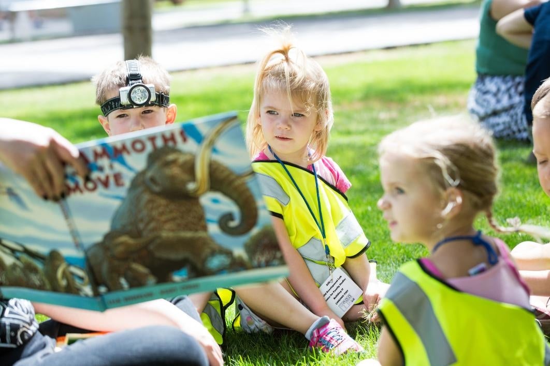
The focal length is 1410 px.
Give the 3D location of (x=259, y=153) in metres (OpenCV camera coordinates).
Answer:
(-0.07, -0.14, 6.55)

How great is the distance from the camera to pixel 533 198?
918 centimetres

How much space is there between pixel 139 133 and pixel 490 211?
3.76 feet

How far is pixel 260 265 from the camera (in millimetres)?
3570

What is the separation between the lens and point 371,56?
1011 inches

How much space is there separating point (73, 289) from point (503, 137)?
9.44 m

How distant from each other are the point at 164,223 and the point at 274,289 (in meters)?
2.27

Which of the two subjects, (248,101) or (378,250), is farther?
(248,101)

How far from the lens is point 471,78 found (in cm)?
1883

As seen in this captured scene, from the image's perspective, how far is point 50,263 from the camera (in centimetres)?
382

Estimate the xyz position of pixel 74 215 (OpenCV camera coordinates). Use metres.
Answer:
(-0.52, 0.08, 3.68)

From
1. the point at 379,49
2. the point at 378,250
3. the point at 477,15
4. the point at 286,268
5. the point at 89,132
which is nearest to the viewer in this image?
the point at 286,268

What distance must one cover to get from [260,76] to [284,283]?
955 mm

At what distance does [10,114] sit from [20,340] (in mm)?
15199

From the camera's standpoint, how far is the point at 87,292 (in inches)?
147

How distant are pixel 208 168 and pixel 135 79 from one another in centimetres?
270

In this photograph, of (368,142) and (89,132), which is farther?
(89,132)

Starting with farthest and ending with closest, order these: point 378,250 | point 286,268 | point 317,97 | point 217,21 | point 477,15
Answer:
point 217,21, point 477,15, point 378,250, point 317,97, point 286,268

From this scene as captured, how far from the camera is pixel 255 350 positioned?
5.89 meters

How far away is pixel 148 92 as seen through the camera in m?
6.08

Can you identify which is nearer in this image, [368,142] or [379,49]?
[368,142]

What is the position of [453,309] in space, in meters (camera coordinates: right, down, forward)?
(0.47, 0.33, 3.68)

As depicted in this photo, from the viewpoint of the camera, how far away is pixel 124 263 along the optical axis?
12.1 feet
